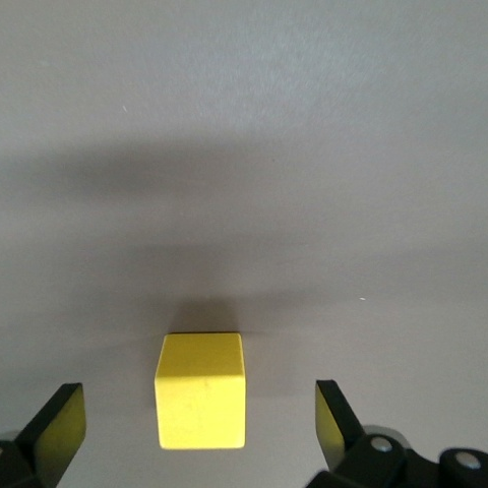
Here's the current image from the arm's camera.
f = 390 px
(1) Can the hand, opened 1.2 inches, get around the small yellow block?
Solution: no
(2) Could you estimate how far the small yellow block is from the camera (inches)? Roughly is fine.
Solution: ~8 inches
